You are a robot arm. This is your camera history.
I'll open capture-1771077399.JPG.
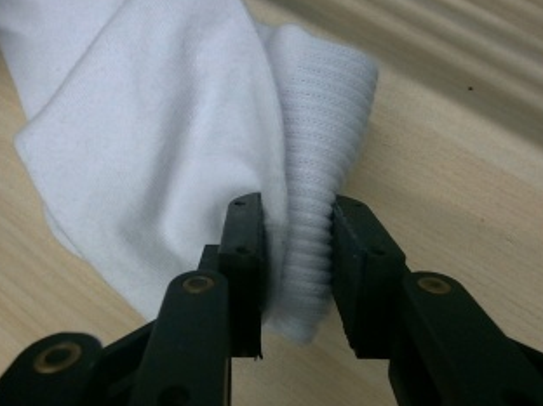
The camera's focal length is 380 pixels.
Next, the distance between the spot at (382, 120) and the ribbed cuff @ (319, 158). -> 0.042 m
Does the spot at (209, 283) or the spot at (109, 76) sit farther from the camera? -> the spot at (109, 76)
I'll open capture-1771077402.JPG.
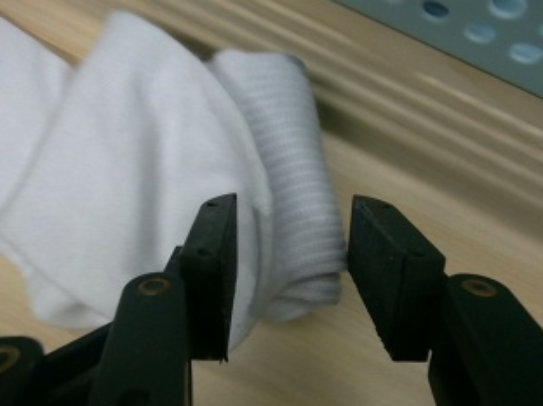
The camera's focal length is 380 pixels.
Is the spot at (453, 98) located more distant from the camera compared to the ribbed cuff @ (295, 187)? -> yes
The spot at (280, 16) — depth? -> 0.144 m
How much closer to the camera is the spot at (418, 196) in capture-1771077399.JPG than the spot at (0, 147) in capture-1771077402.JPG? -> 0.027 m
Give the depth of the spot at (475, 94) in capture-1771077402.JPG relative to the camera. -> 0.138 m
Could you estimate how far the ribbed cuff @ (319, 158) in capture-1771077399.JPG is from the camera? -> 0.095 m
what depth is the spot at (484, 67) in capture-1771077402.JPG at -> 0.134 m
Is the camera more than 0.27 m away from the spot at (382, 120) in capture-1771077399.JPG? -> no
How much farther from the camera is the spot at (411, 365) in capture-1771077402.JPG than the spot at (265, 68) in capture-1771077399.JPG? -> 0.041 m
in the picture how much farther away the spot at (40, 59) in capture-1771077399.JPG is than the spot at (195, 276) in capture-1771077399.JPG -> 0.069 m
